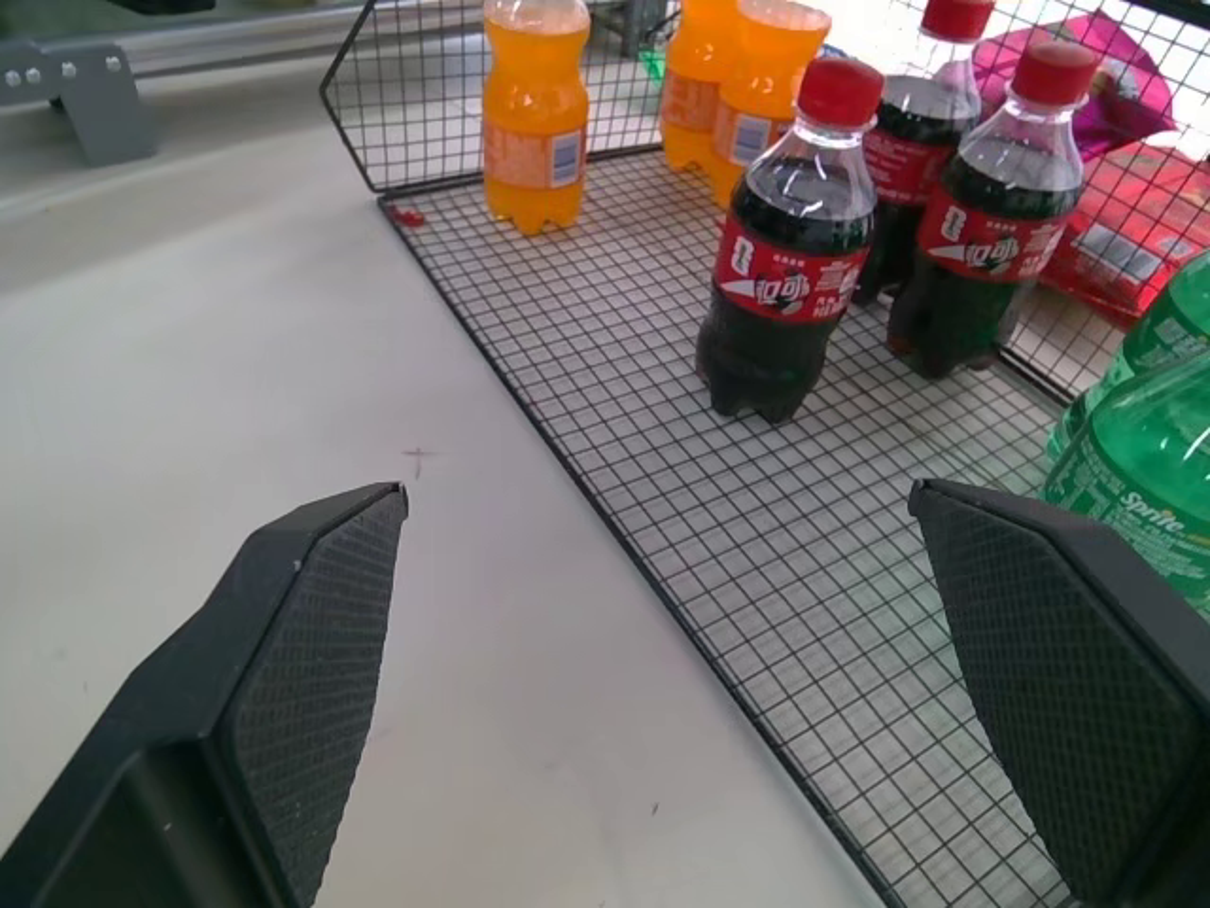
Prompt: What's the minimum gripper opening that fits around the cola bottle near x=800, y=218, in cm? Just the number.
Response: 5.9

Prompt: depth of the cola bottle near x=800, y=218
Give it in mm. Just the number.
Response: 297

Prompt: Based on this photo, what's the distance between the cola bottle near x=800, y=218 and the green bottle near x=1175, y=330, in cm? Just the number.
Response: 15.4

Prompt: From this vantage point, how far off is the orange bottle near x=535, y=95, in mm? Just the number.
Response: 411

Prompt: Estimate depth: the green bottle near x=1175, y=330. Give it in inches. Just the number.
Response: 11.5

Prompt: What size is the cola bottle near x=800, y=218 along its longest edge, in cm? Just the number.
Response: 15.2

